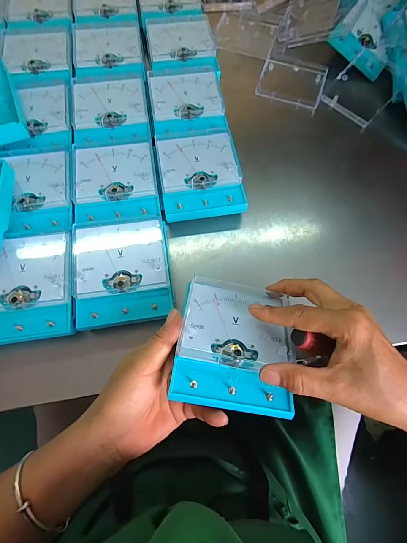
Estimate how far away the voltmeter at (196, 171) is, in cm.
37.3
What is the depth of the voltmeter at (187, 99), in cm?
41.6
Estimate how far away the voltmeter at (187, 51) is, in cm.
45.3
